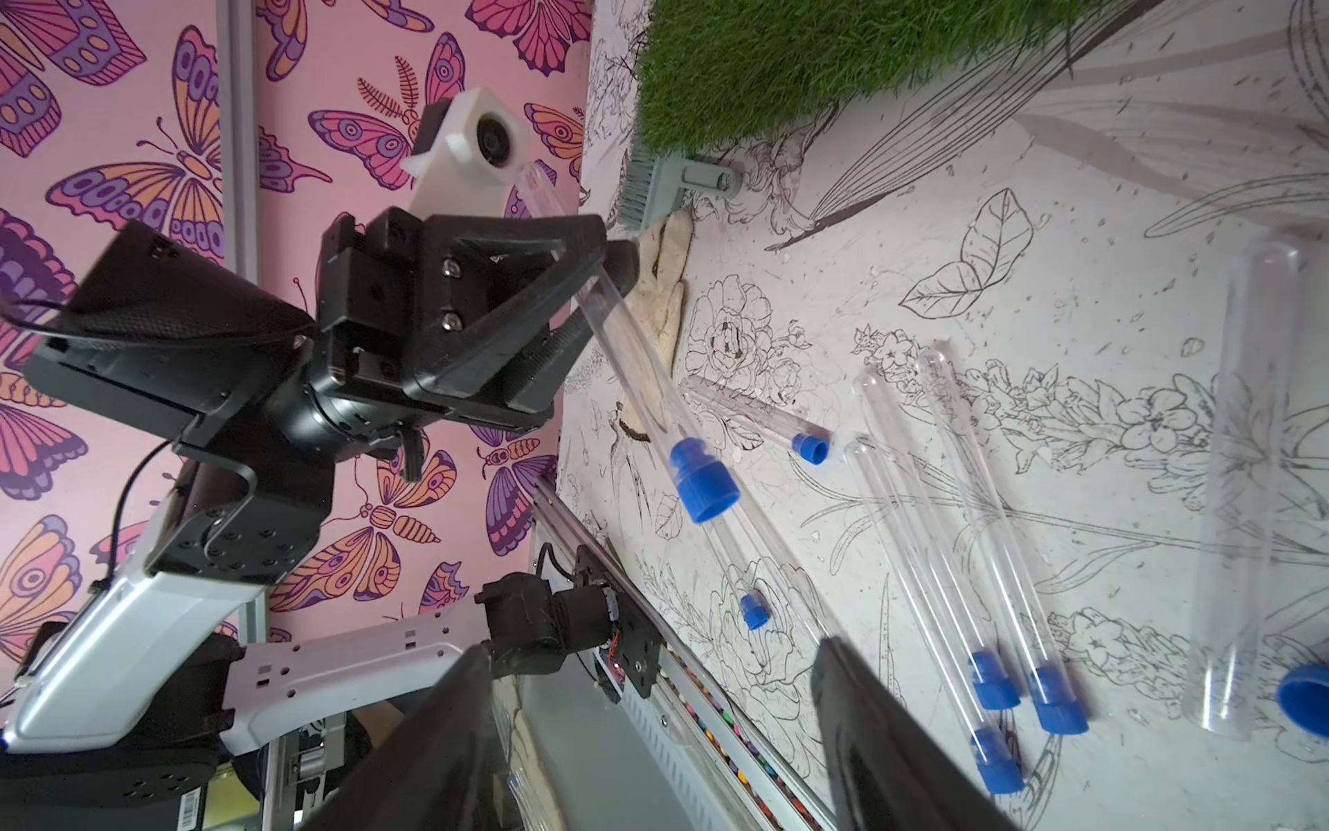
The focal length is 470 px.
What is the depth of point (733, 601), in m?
0.377
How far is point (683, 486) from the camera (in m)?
0.129
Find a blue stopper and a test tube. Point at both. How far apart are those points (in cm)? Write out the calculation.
Blue stopper: pixel (708, 492), depth ≈ 12.7 cm
Test tube: pixel (1059, 708), depth ≈ 19.1 cm
Gap across the image ≈ 17.8 cm
Depth gap = 19.1 - 12.7 = 6.4 cm
Distance = √(gap across the image² + depth gap²) = √(17.8² + 6.4²) = 18.9 cm
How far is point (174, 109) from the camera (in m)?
0.517
